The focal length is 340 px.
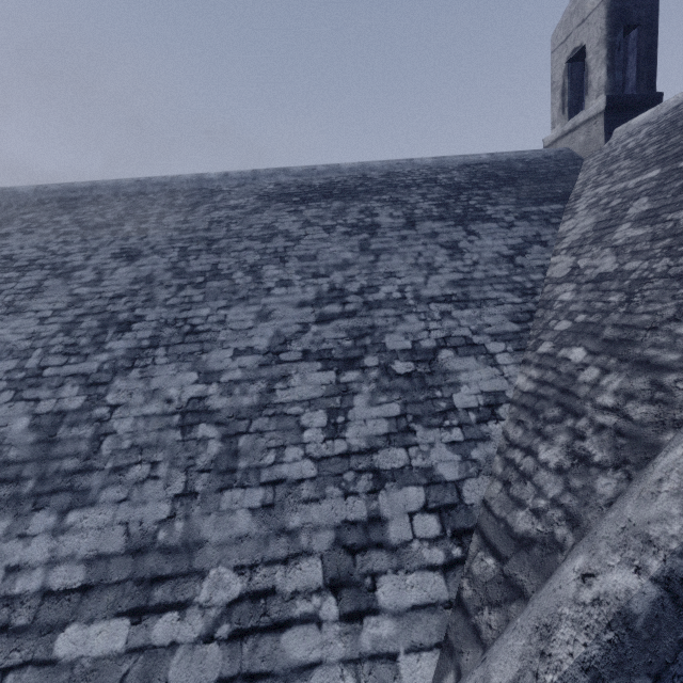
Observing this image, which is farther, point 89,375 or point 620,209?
point 620,209

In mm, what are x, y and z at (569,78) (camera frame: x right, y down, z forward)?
(5452, -6295, 8172)

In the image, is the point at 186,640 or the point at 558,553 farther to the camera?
the point at 186,640

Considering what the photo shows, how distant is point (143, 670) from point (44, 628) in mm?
916

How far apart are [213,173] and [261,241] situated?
2903mm

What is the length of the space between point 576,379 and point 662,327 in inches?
31.2

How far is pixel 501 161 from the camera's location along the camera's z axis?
7699 millimetres

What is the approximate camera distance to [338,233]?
605 centimetres

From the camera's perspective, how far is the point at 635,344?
10.2 ft

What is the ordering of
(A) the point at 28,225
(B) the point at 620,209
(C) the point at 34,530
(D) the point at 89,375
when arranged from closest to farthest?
(C) the point at 34,530 < (D) the point at 89,375 < (B) the point at 620,209 < (A) the point at 28,225

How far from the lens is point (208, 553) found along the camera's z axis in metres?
3.02

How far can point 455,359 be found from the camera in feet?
14.1

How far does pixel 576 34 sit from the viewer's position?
304 inches

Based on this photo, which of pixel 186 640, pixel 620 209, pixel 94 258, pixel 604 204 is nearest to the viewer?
pixel 186 640

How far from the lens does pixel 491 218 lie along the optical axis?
20.4 ft

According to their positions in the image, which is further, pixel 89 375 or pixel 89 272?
pixel 89 272

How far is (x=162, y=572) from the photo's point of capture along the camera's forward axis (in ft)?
9.64

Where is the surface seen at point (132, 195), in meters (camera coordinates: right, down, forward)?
(-4.43, -3.10, 7.26)

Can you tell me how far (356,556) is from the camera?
2.99 m

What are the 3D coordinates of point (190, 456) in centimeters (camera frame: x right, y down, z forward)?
(-158, 120, 356)

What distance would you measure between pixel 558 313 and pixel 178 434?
15.6ft

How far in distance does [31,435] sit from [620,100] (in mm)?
11522

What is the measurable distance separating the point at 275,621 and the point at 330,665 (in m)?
0.51
